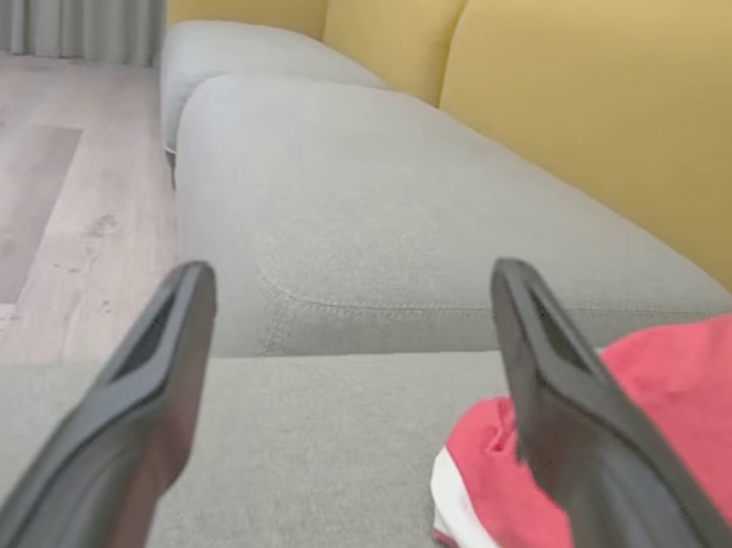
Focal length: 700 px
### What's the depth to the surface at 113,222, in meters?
1.531 meters

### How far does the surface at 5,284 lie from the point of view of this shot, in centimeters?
120.8 centimeters

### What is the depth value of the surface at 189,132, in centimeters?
125.6 centimeters

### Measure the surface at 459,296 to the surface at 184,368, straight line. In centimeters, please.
58.0 centimeters

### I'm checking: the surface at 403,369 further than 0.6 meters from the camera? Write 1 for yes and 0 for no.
0

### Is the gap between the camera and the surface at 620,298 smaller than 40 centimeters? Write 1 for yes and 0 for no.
0

